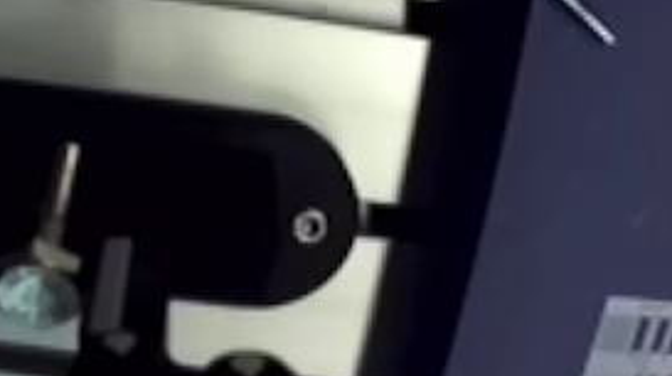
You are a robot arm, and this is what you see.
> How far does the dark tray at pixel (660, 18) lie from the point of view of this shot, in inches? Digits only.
8.4
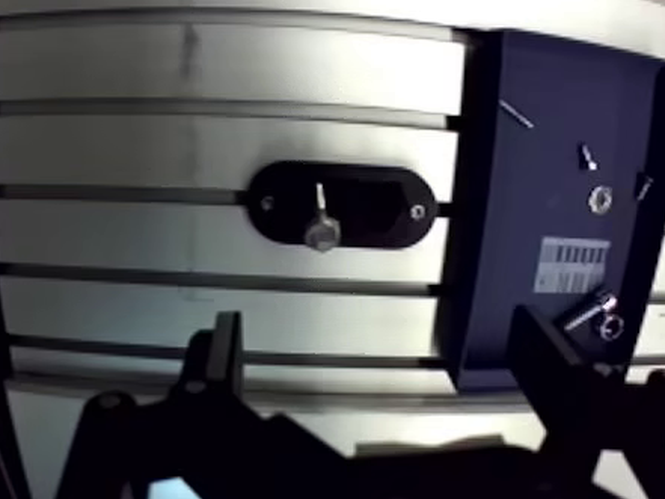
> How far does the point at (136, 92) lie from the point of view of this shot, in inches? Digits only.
11.4
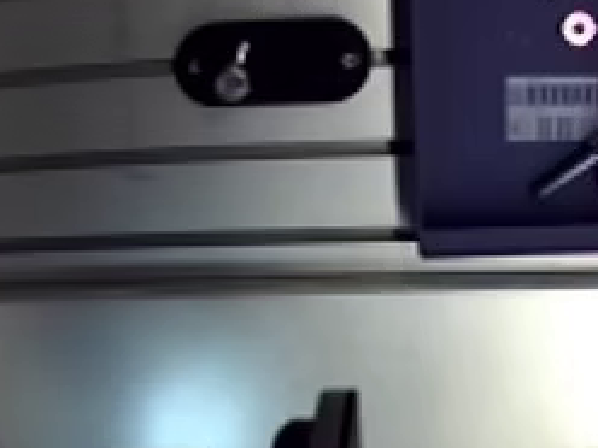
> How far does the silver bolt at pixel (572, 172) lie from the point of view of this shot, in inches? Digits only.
18.9
